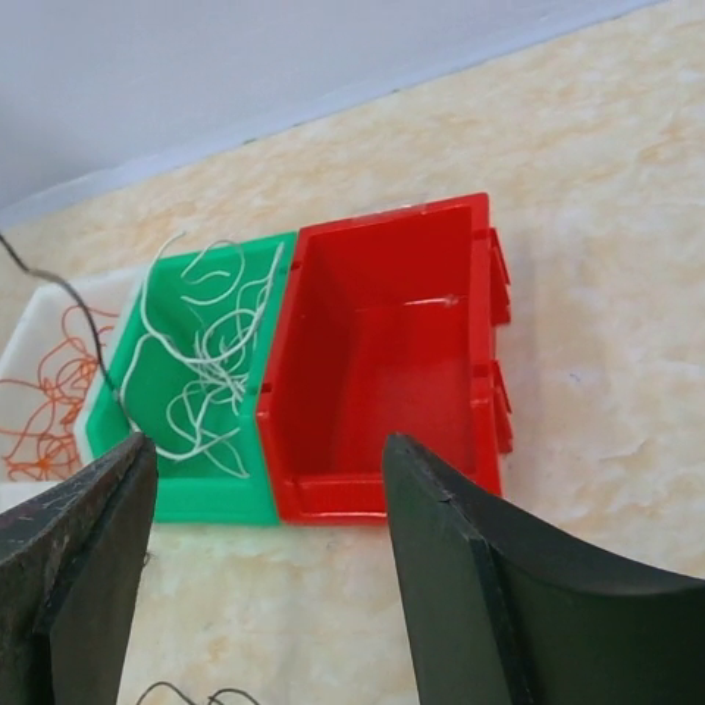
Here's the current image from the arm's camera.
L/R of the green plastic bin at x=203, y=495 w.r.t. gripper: left
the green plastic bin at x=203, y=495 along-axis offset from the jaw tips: 0.097 m
